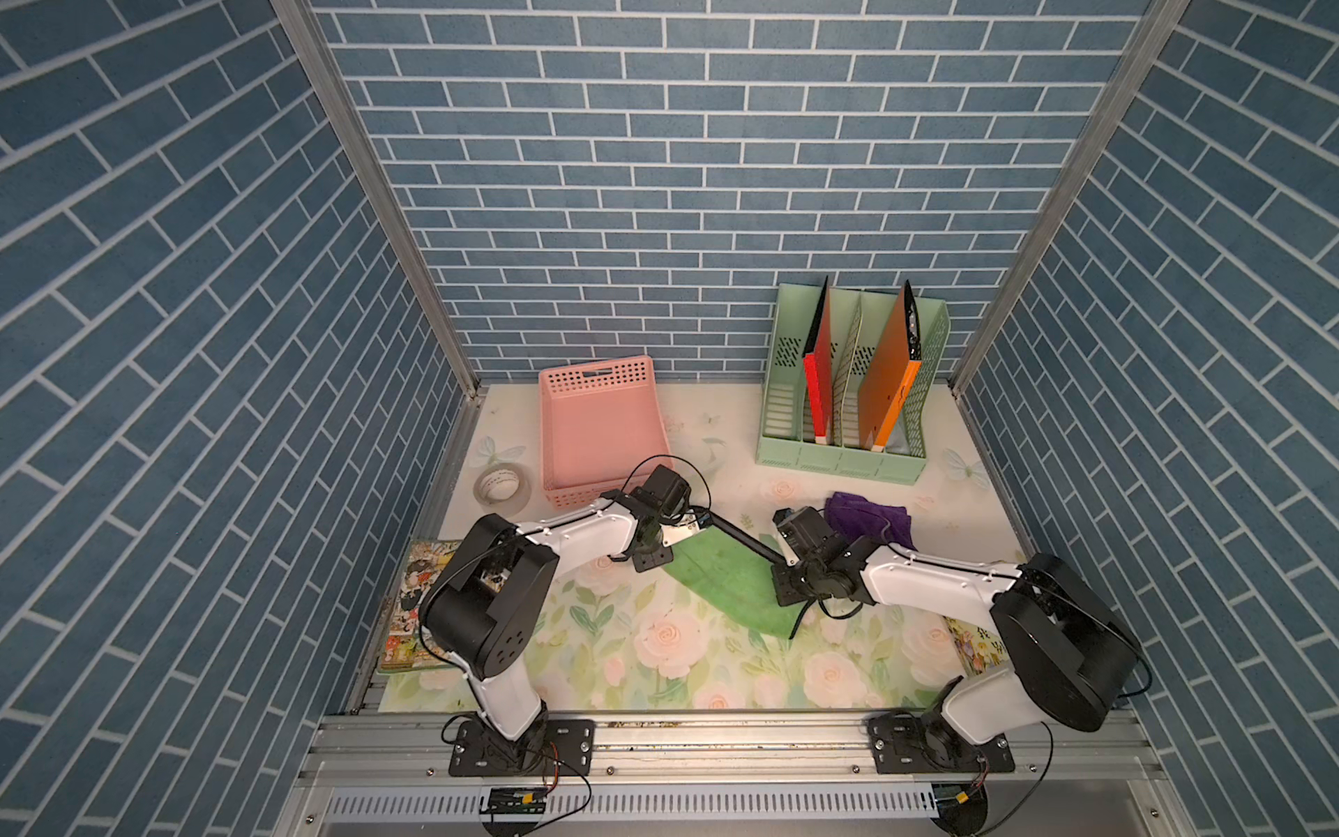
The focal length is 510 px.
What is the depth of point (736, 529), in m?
0.984
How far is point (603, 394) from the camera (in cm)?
120.0
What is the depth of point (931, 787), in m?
0.726
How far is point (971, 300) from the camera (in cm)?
109.5
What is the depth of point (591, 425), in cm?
114.4
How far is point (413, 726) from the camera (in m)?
0.779
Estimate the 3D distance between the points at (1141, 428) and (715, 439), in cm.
71.8
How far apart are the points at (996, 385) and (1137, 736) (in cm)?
66.4
